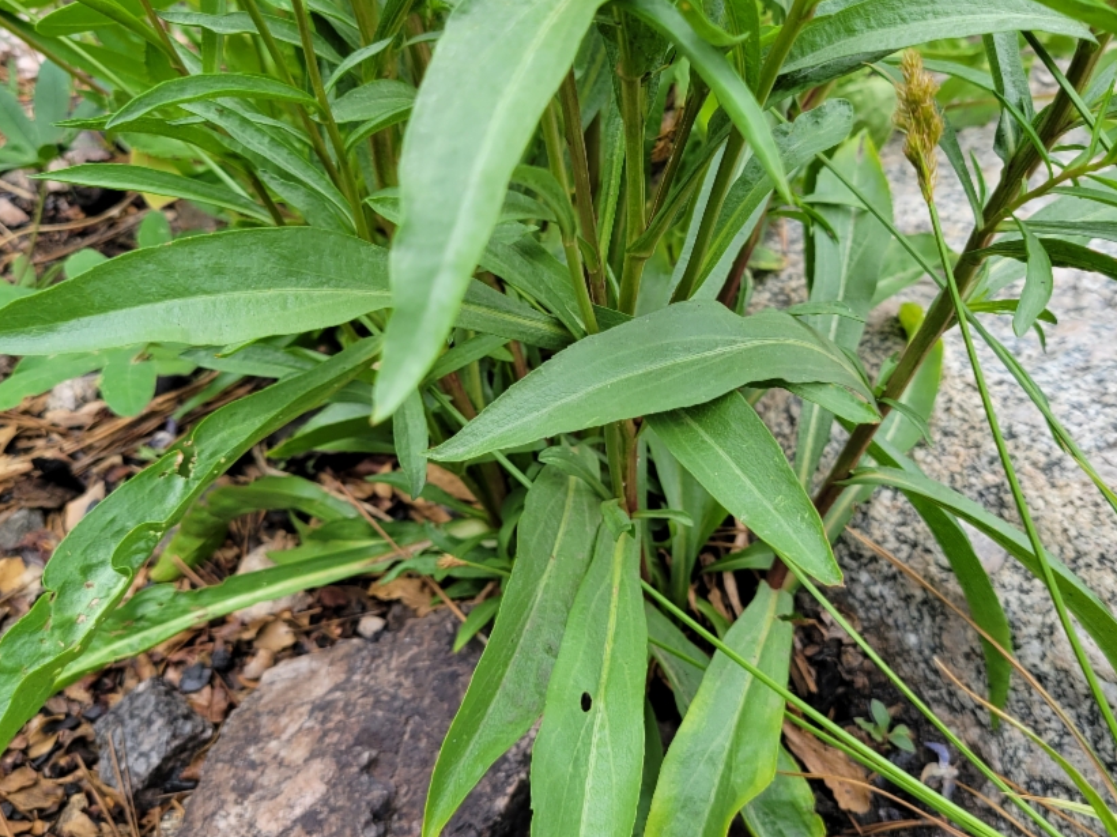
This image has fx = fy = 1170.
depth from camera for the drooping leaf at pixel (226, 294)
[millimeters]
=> 218 millimeters
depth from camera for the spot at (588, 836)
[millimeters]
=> 248 millimeters
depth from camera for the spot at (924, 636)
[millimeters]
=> 355 millimeters
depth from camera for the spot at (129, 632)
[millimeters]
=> 335 millimeters
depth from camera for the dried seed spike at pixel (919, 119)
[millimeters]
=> 232 millimeters
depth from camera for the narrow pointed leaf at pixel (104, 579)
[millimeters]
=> 241 millimeters
